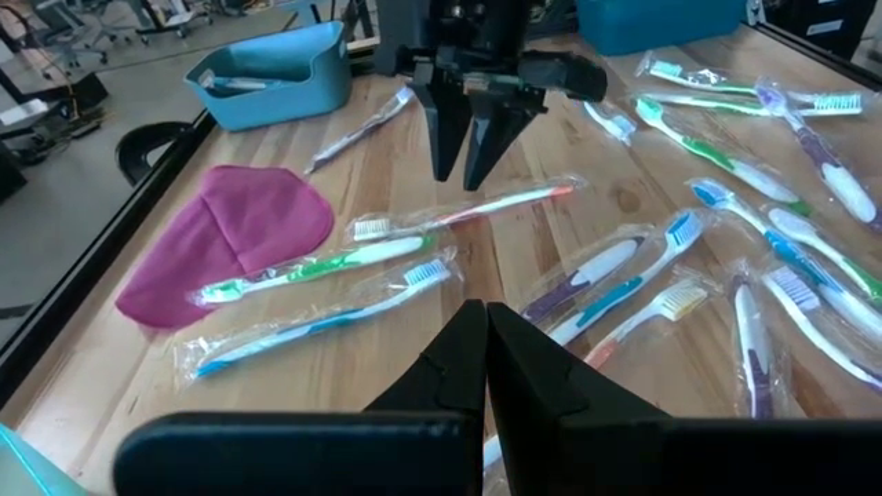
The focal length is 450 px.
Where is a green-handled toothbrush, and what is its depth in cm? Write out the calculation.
Location: (225, 291)
Opposite edges: (195, 299), (434, 237)
Size in the image = √((434 − 195)² + (299 − 237)²) = 247 px
Physical size ≈ 20.0 cm
Depth = focal length × physical size ÷ size in the image = 450 × 20.0 ÷ 247 = 36.4 cm
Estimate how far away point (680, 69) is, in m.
0.47
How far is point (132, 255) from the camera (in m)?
0.43
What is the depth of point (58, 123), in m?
3.60
